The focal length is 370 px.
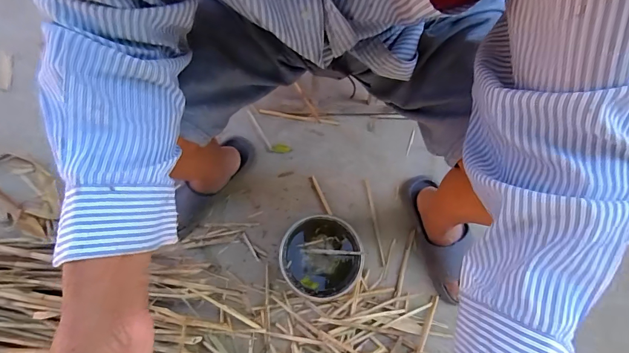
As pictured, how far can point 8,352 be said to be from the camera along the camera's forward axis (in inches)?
25.07

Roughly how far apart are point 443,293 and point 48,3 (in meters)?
0.77

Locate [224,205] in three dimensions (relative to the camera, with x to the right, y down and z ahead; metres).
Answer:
(-0.197, 0.064, 0.815)

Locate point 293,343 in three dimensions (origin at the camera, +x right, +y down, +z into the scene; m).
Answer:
(-0.043, 0.341, 0.761)

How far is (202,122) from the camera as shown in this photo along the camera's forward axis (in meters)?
0.43

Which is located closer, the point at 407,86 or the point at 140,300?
the point at 140,300

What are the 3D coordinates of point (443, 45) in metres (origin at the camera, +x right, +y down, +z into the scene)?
(0.152, -0.155, 0.439)

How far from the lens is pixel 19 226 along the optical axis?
78.8 centimetres

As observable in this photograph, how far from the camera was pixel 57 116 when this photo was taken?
0.30 metres

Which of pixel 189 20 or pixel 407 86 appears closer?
pixel 189 20

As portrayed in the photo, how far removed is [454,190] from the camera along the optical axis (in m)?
0.54

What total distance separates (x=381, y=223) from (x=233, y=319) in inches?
14.59

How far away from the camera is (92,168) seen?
0.29 meters

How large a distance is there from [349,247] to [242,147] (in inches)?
12.62

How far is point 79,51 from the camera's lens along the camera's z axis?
28.8 cm

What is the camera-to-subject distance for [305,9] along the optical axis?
0.35m

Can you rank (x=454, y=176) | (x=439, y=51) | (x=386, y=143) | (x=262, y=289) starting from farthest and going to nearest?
(x=386, y=143)
(x=262, y=289)
(x=454, y=176)
(x=439, y=51)

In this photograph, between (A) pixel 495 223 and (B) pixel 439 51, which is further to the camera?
(B) pixel 439 51

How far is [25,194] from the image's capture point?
0.83 m

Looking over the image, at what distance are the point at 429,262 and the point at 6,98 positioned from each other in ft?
3.47

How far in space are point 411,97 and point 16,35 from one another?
1.03m

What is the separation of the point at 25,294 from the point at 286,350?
490 mm

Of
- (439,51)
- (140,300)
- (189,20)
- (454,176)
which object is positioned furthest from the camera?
(454,176)
